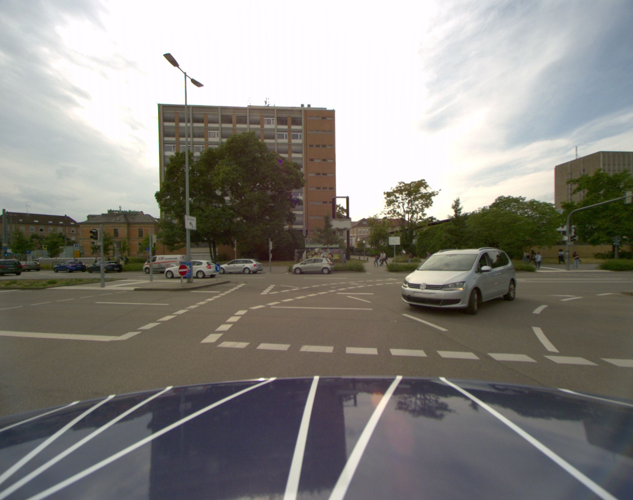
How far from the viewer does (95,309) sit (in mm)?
8275

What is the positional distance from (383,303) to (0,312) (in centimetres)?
1268

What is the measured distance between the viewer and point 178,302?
928 centimetres

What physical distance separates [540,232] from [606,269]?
5.65 m

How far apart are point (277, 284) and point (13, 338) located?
10572 millimetres

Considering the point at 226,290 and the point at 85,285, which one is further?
the point at 85,285

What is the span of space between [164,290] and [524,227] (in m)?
31.7

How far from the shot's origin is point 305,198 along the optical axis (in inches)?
2445

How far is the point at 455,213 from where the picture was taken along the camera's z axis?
2280cm

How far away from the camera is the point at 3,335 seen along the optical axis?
5434 millimetres

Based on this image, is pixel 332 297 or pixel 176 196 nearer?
pixel 332 297

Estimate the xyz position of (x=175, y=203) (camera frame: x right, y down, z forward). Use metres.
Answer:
(-18.08, -5.89, 31.55)

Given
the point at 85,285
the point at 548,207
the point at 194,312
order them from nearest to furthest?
1. the point at 194,312
2. the point at 85,285
3. the point at 548,207

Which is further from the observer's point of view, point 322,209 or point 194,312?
point 322,209

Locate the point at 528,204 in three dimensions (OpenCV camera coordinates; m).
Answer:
(22.58, -4.79, 26.08)

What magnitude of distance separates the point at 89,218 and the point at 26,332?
89051 mm

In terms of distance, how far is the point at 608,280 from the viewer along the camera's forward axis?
578 inches

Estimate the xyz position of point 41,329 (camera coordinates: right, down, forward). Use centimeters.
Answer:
(-662, 192, 587)

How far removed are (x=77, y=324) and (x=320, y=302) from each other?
22.3ft

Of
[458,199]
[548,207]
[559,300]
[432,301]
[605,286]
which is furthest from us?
[548,207]

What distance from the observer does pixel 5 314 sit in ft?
25.1

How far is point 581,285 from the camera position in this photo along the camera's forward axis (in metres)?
12.5

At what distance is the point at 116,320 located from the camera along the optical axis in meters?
6.68
